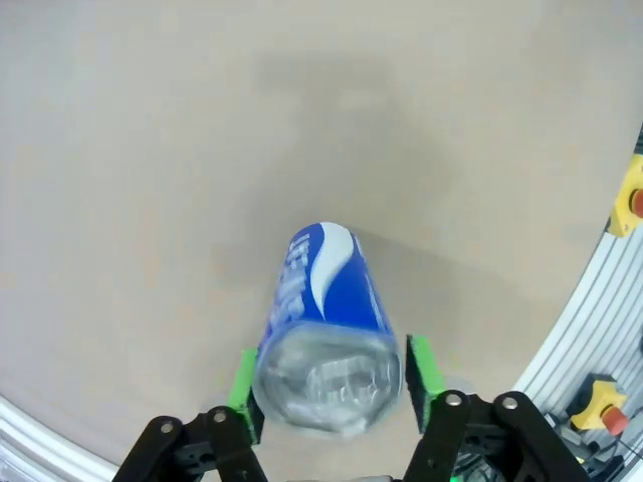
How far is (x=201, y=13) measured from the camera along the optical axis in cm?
18.4

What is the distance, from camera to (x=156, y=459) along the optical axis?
84 millimetres

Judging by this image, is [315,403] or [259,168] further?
[259,168]

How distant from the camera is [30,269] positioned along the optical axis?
23.4 centimetres

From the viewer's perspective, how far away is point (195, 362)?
0.865ft

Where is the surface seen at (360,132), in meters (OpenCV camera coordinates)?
(0.019, -0.079, 0.215)

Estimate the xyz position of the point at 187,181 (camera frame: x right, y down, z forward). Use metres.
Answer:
(-0.092, -0.051, 0.220)

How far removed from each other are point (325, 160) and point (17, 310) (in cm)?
30.7

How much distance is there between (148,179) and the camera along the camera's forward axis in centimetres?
21.8

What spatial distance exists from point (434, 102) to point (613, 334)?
49.4 centimetres

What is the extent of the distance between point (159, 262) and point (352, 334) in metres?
0.18

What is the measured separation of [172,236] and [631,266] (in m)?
0.58

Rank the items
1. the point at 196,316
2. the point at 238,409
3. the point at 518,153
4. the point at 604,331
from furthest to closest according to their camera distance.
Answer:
the point at 604,331 → the point at 196,316 → the point at 518,153 → the point at 238,409

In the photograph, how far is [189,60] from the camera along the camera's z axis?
7.65 inches

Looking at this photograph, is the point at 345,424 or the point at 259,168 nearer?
the point at 345,424

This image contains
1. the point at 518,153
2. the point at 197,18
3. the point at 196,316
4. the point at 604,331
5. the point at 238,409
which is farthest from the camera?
the point at 604,331

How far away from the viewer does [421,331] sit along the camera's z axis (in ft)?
0.86

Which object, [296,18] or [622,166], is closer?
[296,18]

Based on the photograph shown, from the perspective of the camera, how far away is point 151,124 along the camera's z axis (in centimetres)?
20.6

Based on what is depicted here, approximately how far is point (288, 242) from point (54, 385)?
11.13 inches

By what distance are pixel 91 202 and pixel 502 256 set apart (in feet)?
0.98

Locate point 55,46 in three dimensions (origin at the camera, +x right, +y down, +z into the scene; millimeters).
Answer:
(-202, -158, 179)

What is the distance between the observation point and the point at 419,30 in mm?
194
